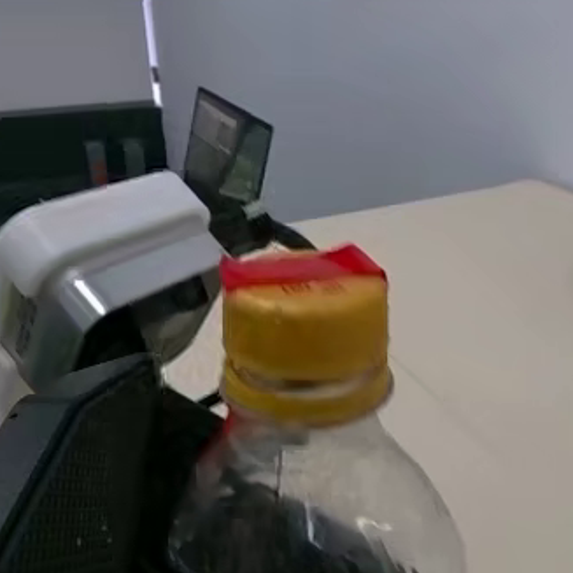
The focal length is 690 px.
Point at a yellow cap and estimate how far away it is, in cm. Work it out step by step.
Position in the image: (305, 344)
Endpoints: (227, 352), (386, 346)
Size in pixels = sqrt((386 - 227)**2 + (352 - 346)**2) = 159 px
Physical size ~ 2.5 cm
Depth = focal length * physical size / size in pixels = 690 * 2.5 / 159 = 10.8 cm
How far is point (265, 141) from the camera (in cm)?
77.2
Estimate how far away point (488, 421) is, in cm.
42.9
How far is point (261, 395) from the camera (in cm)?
10.6
